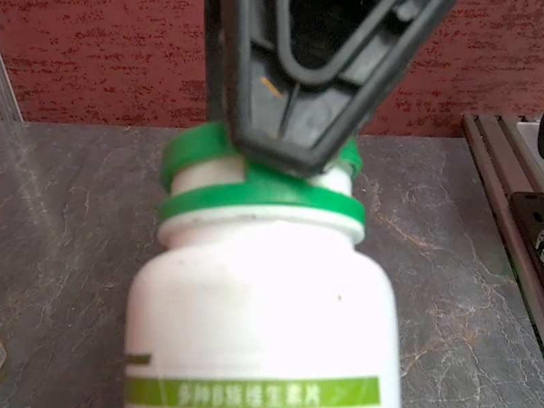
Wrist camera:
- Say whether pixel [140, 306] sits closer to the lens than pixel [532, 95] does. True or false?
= True
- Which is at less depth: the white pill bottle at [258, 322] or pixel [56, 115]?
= white pill bottle at [258, 322]
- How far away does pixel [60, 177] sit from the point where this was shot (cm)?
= 56.5
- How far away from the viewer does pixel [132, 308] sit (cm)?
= 7.7
